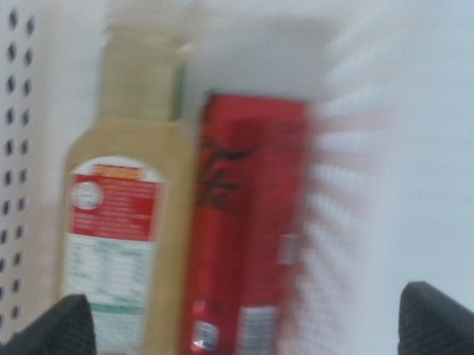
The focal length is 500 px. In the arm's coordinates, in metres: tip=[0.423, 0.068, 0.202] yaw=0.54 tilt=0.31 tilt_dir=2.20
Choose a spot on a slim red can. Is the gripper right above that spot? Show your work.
Slim red can: at (246, 233)
Spot straight below the gripper: (253, 248)
Error right in the image ≈ -0.003 m
Error up in the image ≈ 0.008 m
Image right, in the arm's axes = (cos(yaw), sin(yaw)) = (cos(0.54), sin(0.54)) = (0.858, 0.514)
Image up, in the arm's axes = (-sin(yaw), cos(yaw)) = (-0.514, 0.858)
Move = error right × image right + error up × image up = -0.003 × (0.858, 0.514) + 0.008 × (-0.514, 0.858) = (-0.007, 0.005) m
Target = tip + move = (0.423, 0.068) + (-0.007, 0.005) = (0.416, 0.073) m
Distance to move = √((-0.007)² + 0.005²) = 0.009 m
Lined up (within 0.02 m)? 0.009 < 0.02, so yes
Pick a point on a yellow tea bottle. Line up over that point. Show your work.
Yellow tea bottle: at (119, 210)
Spot straight below the gripper: (253, 248)
Error right in the image ≈ -0.058 m
Error up in the image ≈ 0.022 m
Image right, in the arm's axes = (cos(yaw), sin(yaw)) = (cos(0.54), sin(0.54)) = (0.858, 0.514)
Image up, in the arm's axes = (-sin(yaw), cos(yaw)) = (-0.514, 0.858)
Move = error right × image right + error up × image up = -0.058 × (0.858, 0.514) + 0.022 × (-0.514, 0.858) = (-0.061, -0.011) m
Target = tip + move = (0.423, 0.068) + (-0.061, -0.011) = (0.362, 0.057) m
Distance to move = √((-0.061)² + (-0.011)²) = 0.062 m
Lined up already (within 0.02 m)? 0.062 ≥ 0.02, so no
